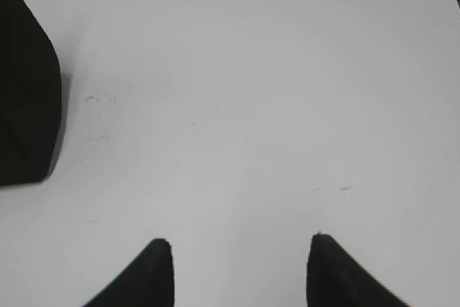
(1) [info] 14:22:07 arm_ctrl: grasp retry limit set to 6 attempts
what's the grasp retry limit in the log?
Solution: 6 attempts
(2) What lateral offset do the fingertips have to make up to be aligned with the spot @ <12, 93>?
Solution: 0.173 m to the left.
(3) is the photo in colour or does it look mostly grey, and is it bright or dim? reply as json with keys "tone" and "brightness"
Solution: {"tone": "mostly grey", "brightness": "fairly dim"}
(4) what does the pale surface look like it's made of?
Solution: can't say for sure, but it looks smooth and hard
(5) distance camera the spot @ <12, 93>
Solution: 0.316 m.
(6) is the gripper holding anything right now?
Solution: no, there's nothing between its two dark fingers.
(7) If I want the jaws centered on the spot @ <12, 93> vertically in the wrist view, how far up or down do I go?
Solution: 0.006 m up.
